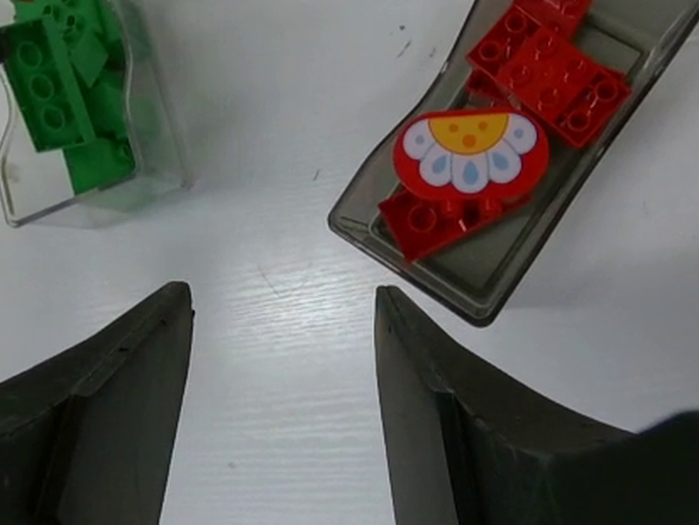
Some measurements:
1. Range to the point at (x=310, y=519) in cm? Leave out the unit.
34.9
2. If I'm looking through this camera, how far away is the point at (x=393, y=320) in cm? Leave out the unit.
12.2
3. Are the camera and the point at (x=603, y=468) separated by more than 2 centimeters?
yes
